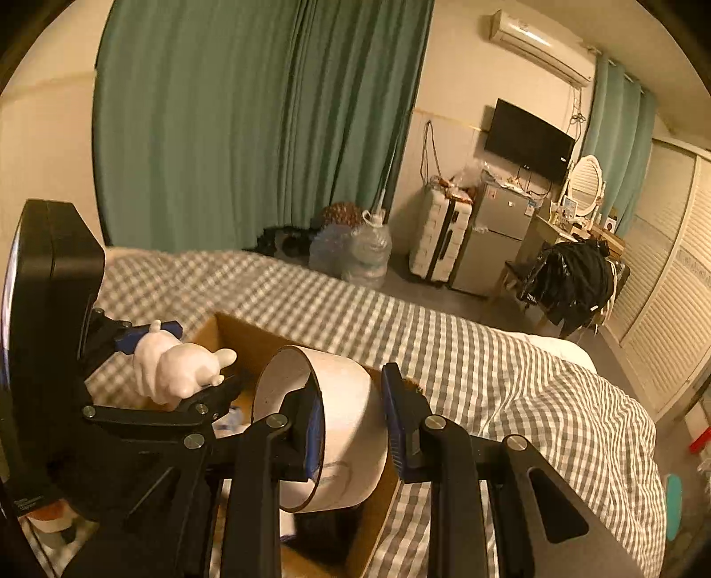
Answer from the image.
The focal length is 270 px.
Give the range difference of the spot at (319, 163) relative to the spot at (207, 159).
(A) 91.1 cm (B) 44.1 cm
A
Work out how far the spot at (486, 178) is from the camera's viewpoint.
(A) 152.2 cm (B) 34.5 cm (C) 72.5 cm (D) 16.4 cm
A
So how far away from us is the spot at (261, 340) in this picture?
(A) 16.9 cm (B) 25.2 cm
B
What's the distance to the spot at (533, 407) from the camera position?
(A) 29.8 cm (B) 48.1 cm
A
Between the spot at (337, 274) and the spot at (240, 115), what's closest to the camera?
(A) the spot at (240, 115) (B) the spot at (337, 274)
A
Find the real distance, not the image one, between the spot at (533, 407) and the spot at (261, 340).
(A) 17.1 cm (B) 35.5 cm
B
